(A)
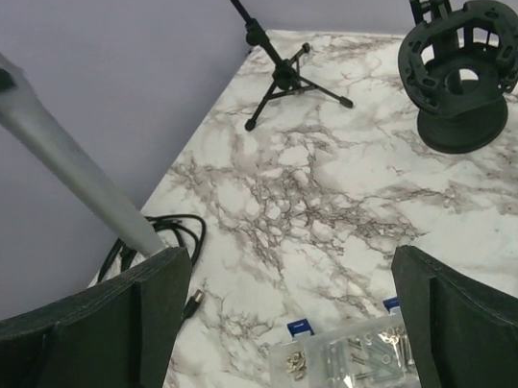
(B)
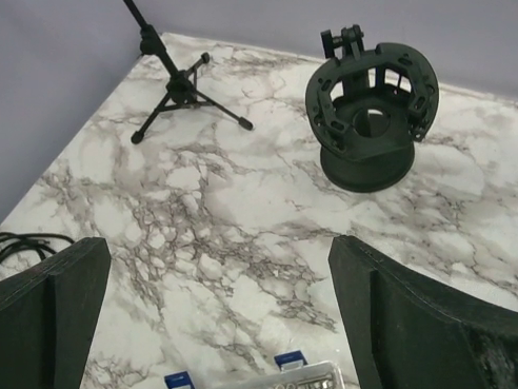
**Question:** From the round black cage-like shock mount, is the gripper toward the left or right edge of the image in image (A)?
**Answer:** left

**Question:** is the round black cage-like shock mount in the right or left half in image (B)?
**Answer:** right

